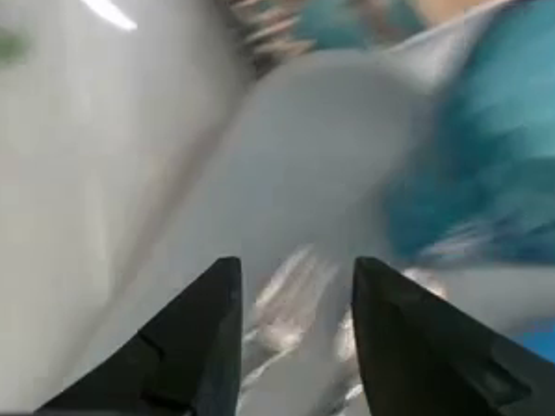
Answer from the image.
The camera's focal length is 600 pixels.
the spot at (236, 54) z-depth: 34.1cm
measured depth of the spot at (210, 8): 34.6cm
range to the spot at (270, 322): 30.8cm
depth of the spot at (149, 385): 6.3cm
